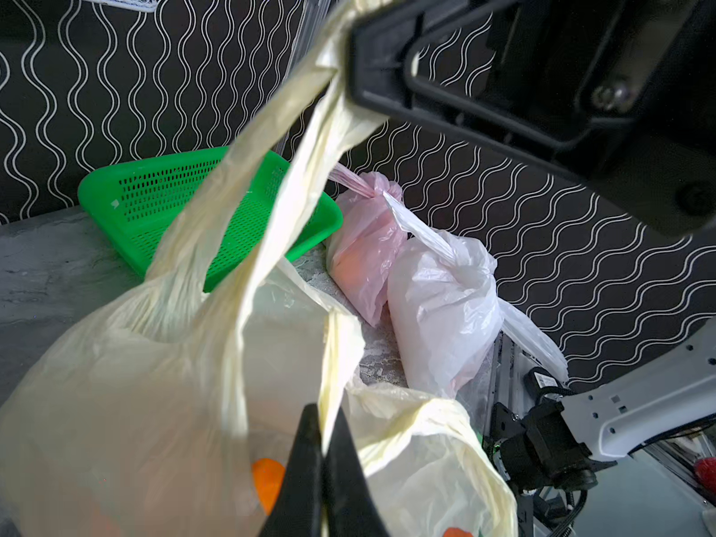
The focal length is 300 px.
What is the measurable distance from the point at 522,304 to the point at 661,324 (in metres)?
0.215

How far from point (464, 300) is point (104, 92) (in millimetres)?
604

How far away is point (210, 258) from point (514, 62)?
11.4cm

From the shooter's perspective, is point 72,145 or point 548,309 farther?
point 548,309

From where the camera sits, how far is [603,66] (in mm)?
81

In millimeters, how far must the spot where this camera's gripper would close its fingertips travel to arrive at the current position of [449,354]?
384

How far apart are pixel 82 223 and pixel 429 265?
54.3 centimetres

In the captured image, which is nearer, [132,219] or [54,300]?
[54,300]

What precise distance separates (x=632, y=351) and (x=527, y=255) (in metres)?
0.256

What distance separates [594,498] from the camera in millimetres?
563

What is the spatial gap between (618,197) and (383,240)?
450mm

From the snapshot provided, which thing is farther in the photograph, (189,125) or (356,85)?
(189,125)

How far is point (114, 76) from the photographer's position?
0.402 meters

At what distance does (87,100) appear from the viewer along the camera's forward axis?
1.279 feet

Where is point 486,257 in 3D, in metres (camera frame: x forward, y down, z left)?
(0.476, -0.017, -0.190)

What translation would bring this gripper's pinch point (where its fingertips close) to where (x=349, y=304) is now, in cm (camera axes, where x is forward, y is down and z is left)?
(48.3, 1.8, 1.1)

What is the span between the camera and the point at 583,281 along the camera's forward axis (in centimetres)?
64.4

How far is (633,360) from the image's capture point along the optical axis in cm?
66.0

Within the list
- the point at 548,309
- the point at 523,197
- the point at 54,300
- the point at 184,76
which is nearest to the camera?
the point at 54,300

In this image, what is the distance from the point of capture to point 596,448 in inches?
15.35

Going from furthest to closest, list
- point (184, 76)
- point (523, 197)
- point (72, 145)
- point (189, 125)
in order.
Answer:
point (523, 197)
point (189, 125)
point (184, 76)
point (72, 145)

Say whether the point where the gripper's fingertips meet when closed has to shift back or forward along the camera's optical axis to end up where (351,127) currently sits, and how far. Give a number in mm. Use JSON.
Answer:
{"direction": "back", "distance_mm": 20}

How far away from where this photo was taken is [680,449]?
795 millimetres

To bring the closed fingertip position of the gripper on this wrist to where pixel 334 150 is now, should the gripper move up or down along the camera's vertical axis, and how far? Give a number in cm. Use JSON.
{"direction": "up", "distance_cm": 7.6}

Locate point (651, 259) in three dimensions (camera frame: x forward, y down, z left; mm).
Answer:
(584, -17, -511)

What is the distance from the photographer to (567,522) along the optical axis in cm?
46.3

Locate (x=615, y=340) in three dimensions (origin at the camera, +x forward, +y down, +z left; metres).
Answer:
(0.660, 0.132, -0.508)
